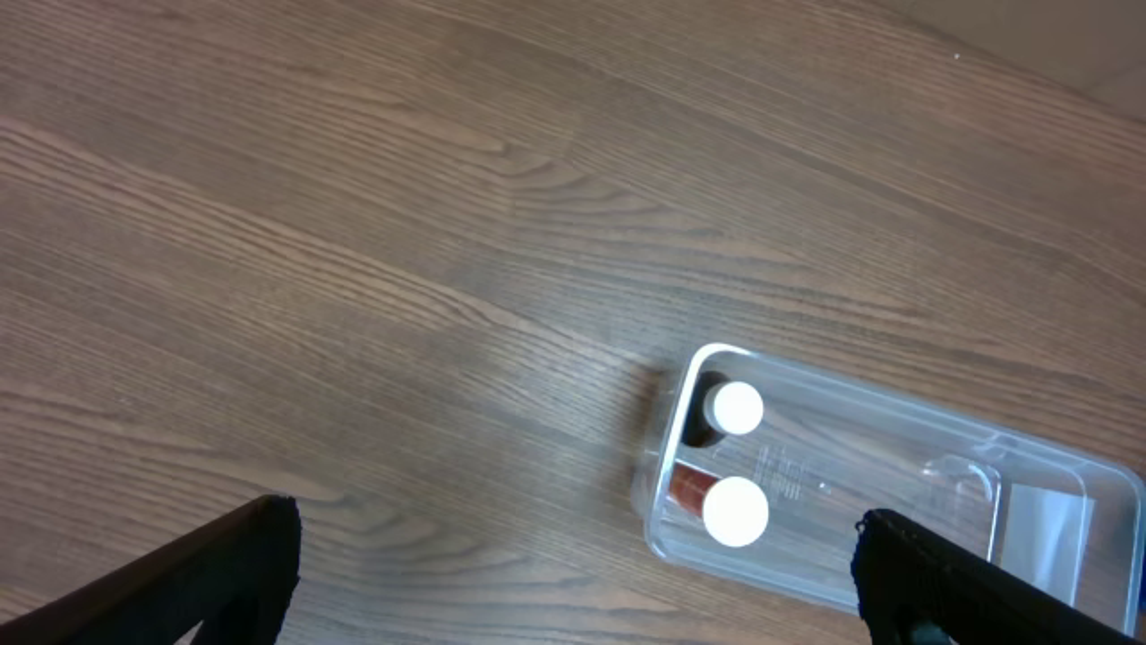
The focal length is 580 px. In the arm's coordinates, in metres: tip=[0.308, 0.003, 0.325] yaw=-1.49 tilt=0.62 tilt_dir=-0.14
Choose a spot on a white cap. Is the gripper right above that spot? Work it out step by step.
White cap: at (735, 511)
Where the gripper would land: (503, 438)
Gap right in the picture ≈ 0.113 m
Gap up in the picture ≈ -0.029 m
Picture right, in the arm's axes = (cos(yaw), sin(yaw)) = (cos(-1.49), sin(-1.49)) = (0.081, -0.997)
Picture up, in the arm's axes = (-sin(yaw), cos(yaw)) = (0.997, 0.081)
Move = gap right × picture right + gap up × picture up = 0.113 × (0.081, -0.997) + (-0.029) × (0.997, 0.081) = (-0.020, -0.115) m
Target = tip + move = (0.308, 0.003) + (-0.020, -0.115) = (0.288, -0.112) m
Length of the move = √((-0.020)² + (-0.115)²) = 0.117 m
Lined up (within 0.02 m)? 0.117 ≥ 0.02, so no
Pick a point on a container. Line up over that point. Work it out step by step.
Container: at (853, 448)
Where the gripper would land: (503, 438)
Gap right in the picture ≈ 0.272 m
Gap up in the picture ≈ -0.007 m
Picture right, in the arm's axes = (cos(yaw), sin(yaw)) = (cos(-1.49), sin(-1.49)) = (0.081, -0.997)
Picture up, in the arm's axes = (-sin(yaw), cos(yaw)) = (0.997, 0.081)
Move = gap right × picture right + gap up × picture up = 0.272 × (0.081, -0.997) + (-0.007) × (0.997, 0.081) = (0.015, -0.272) m
Target = tip + move = (0.308, 0.003) + (0.015, -0.272) = (0.323, -0.269) m
Length of the move = √(0.015² + (-0.272)²) = 0.272 m
Lined up before the move (within 0.02 m)? 0.272 ≥ 0.02, so no
